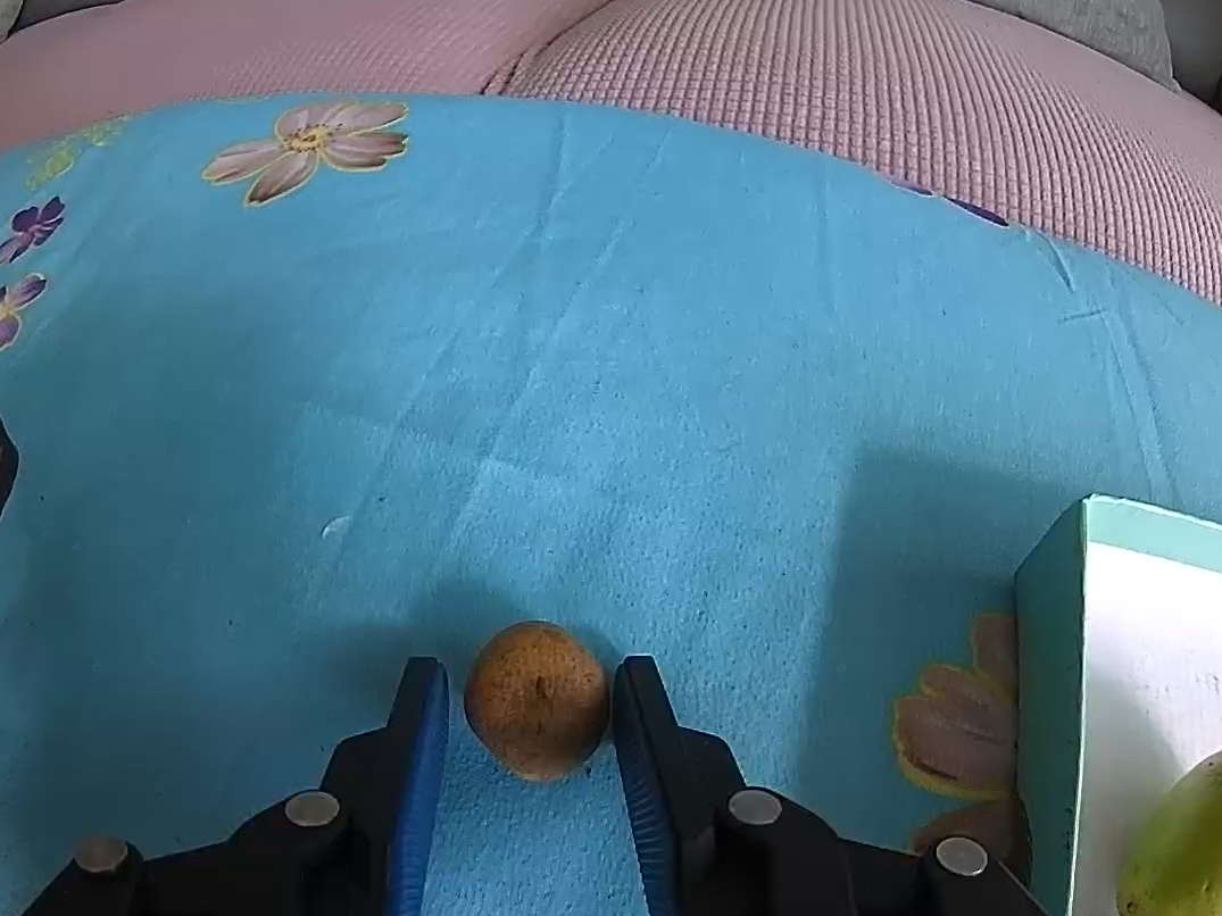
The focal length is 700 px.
Prompt: Would a 1 cm slot accommodate the small brown round fruit @ (537, 716) widthwise?
Response: nope

Prompt: Estimate depth: the teal-rimmed white tray @ (1053, 581). [cm] A rough figure will do.
Response: 10 cm

